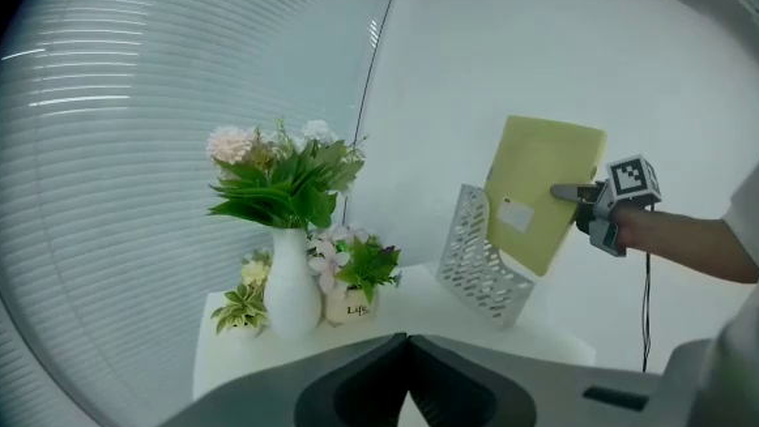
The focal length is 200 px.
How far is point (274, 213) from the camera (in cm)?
22.4
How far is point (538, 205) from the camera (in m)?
0.378
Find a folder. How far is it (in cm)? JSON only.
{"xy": [538, 205], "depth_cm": 37.8}
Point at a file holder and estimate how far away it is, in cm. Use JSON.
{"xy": [485, 261], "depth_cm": 48.8}
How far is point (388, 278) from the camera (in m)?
0.367
